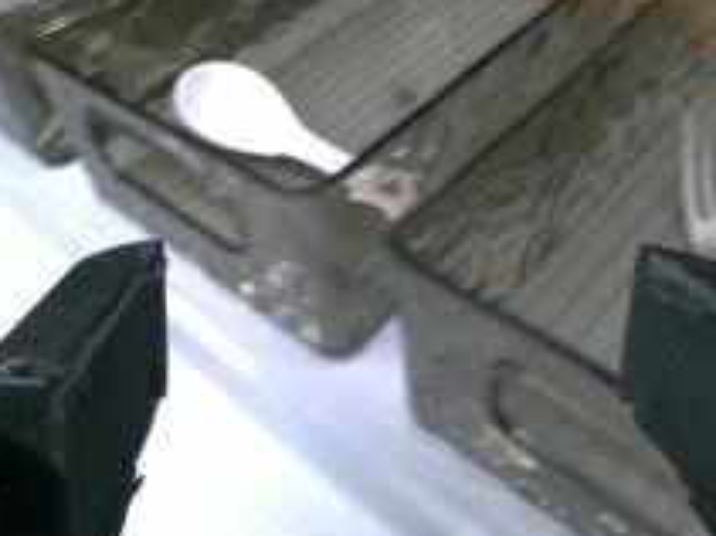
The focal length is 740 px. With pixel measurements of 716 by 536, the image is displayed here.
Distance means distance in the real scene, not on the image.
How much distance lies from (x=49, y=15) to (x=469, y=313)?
22.5 cm

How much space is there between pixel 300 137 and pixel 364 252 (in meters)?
0.104

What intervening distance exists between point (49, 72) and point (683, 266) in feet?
0.772

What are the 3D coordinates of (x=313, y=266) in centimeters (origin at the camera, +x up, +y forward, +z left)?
(0.1, 21.4, 1.3)

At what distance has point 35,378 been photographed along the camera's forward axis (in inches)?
2.46

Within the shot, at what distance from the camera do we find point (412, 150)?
216mm

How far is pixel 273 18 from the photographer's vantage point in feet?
1.198

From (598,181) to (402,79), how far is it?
0.115 meters

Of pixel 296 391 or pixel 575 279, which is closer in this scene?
pixel 296 391

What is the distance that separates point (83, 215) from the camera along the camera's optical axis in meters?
0.310

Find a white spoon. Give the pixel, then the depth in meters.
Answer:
(259, 113), 0.322 meters

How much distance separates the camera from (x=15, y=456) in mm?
64

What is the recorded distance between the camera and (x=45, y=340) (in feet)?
0.226

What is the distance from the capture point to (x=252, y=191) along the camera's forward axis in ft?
0.673

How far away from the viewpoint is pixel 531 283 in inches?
10.29

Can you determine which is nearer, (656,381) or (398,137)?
(656,381)

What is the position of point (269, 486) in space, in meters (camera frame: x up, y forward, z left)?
(-0.064, 0.218, 0.026)

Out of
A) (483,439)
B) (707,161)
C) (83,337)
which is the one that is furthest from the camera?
(707,161)
